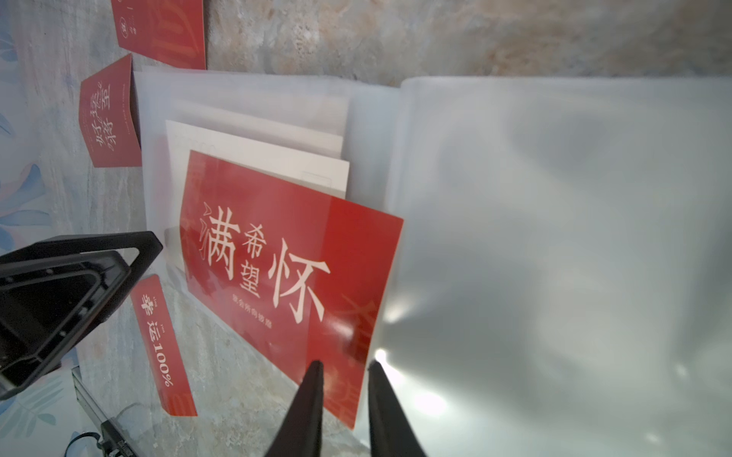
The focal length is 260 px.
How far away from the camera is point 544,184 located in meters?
0.076

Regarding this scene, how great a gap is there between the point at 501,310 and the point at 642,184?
0.050 meters

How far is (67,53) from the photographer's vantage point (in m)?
0.316

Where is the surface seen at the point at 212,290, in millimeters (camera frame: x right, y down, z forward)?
(-87, 37, 164)

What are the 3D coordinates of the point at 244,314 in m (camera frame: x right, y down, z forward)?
(-0.061, 0.046, 0.148)

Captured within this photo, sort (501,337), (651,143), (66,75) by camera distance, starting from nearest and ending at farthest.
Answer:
1. (651,143)
2. (501,337)
3. (66,75)

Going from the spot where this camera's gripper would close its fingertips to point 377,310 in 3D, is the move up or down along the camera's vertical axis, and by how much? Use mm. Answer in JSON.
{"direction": "up", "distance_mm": 20}

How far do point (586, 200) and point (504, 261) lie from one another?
0.088ft

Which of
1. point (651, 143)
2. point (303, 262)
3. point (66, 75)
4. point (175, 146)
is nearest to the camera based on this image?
point (651, 143)

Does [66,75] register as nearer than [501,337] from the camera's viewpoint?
No

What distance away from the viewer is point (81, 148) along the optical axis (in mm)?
336

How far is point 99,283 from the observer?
149mm

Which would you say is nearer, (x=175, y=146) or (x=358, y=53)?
(x=358, y=53)

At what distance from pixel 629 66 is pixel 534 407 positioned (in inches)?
4.20

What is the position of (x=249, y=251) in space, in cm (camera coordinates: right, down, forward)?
(-5.3, 1.1, 13.6)

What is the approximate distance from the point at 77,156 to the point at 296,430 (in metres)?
0.477

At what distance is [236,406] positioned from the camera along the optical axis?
22.2cm

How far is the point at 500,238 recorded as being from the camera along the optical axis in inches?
3.31

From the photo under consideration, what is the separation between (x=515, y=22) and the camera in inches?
3.51

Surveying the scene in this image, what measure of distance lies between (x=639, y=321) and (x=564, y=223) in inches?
1.24

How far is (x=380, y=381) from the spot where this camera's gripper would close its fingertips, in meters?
0.018

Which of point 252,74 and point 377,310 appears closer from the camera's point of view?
point 377,310

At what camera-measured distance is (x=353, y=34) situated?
0.119m

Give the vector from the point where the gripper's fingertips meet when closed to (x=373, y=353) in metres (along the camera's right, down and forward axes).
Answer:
(0.010, 0.001, 0.018)

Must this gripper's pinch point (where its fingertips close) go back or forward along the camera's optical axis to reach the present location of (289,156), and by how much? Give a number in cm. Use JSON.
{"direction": "forward", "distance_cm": 2.5}

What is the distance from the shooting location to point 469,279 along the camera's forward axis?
9.3cm

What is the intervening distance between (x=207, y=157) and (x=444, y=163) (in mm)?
137
